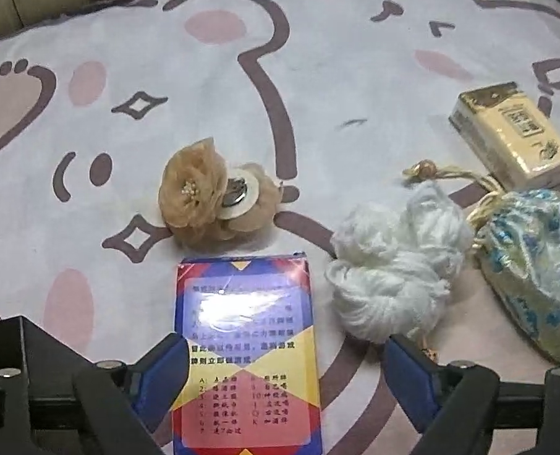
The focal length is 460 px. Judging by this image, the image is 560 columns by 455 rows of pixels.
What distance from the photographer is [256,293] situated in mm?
192

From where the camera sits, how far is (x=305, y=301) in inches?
7.50

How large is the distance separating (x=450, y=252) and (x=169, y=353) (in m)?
0.121

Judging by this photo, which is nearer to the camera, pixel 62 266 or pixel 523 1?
pixel 62 266

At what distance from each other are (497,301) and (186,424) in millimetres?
157

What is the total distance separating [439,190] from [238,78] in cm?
16.0

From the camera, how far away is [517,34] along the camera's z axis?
33.9cm

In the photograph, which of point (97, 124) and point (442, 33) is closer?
point (97, 124)

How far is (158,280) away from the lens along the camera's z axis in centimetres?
21.6

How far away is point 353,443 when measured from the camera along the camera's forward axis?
0.583ft

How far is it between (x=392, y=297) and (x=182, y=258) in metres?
0.103

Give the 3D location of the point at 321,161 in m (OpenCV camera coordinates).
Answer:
(0.023, -0.037, 0.256)

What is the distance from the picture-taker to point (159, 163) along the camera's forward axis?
25.4 centimetres

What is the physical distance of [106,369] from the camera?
0.098 metres

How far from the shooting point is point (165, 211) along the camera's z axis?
212mm

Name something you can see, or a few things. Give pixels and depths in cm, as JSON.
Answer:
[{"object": "card box", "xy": [247, 342], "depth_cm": 18.2}, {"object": "bear-print sheet", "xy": [350, 63], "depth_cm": 30.2}]

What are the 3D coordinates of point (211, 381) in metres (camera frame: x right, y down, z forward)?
(-0.027, 0.060, 0.174)

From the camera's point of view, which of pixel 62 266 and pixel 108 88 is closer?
pixel 62 266
